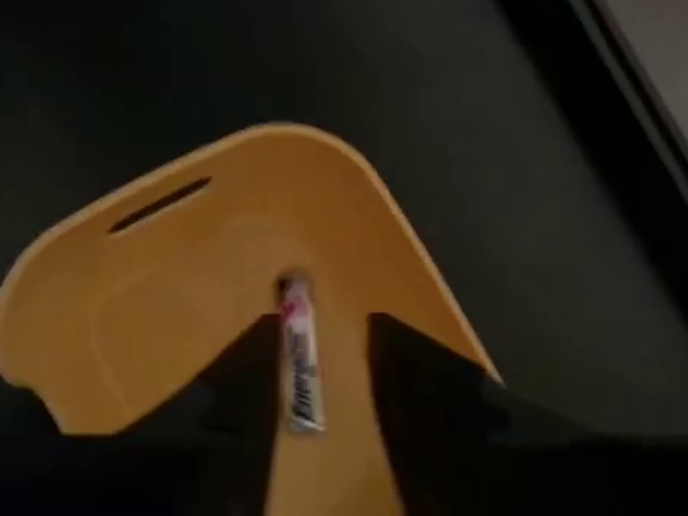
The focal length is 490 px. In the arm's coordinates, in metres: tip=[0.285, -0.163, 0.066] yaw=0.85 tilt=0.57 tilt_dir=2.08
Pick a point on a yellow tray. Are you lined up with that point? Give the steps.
Yellow tray: pixel (133, 305)
Where the gripper would land: (258, 332)
Offset right in the picture ≈ -0.045 m
Offset up in the picture ≈ 0.009 m
Picture right, in the arm's axes = (cos(yaw), sin(yaw)) = (cos(0.85), sin(0.85)) = (0.660, 0.751)
Picture up, in the arm's axes = (-sin(yaw), cos(yaw)) = (-0.751, 0.660)
Move = offset right · picture right + offset up · picture up = -0.045 · (0.660, 0.751) + 0.009 · (-0.751, 0.660) = (-0.036, -0.028) m
Goal = tip + move = (0.285, -0.163) + (-0.036, -0.028) = (0.249, -0.191) m
Length of the move = √((-0.036)² + (-0.028)²) = 0.046 m
Lined up (within 0.02 m)? 0.046 ≥ 0.02, so no
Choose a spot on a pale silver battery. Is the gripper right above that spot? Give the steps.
Pale silver battery: pixel (301, 368)
Where the gripper would land: (258, 332)
Offset right in the picture ≈ 0.013 m
Offset up in the picture ≈ -0.014 m
Picture right, in the arm's axes = (cos(yaw), sin(yaw)) = (cos(0.85), sin(0.85)) = (0.660, 0.751)
Picture up, in the arm's axes = (-sin(yaw), cos(yaw)) = (-0.751, 0.660)
Move = offset right · picture right + offset up · picture up = 0.013 · (0.660, 0.751) + (-0.014) · (-0.751, 0.660) = (0.019, 0.001) m
Goal = tip + move = (0.285, -0.163) + (0.019, 0.001) = (0.304, -0.162) m
Length of the move = √(0.019² + 0.001²) = 0.019 m
Lined up (within 0.02 m)? 0.019 < 0.02, so yes
